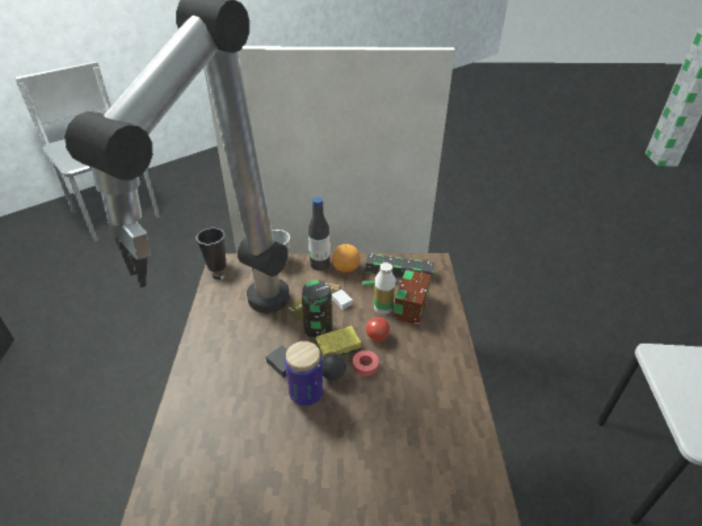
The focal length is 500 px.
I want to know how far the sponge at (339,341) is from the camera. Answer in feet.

about 4.1 ft

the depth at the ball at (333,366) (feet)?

about 3.7 ft

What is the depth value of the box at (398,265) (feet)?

about 4.7 ft

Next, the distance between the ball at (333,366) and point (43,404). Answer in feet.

about 5.2 ft

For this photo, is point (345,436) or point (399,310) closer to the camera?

point (345,436)

